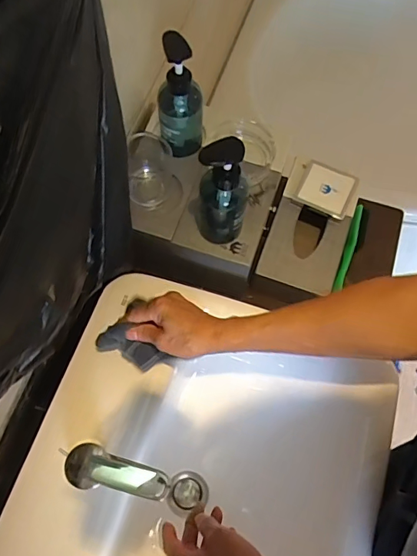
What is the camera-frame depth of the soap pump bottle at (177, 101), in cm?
63.6
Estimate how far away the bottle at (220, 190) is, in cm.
59.1
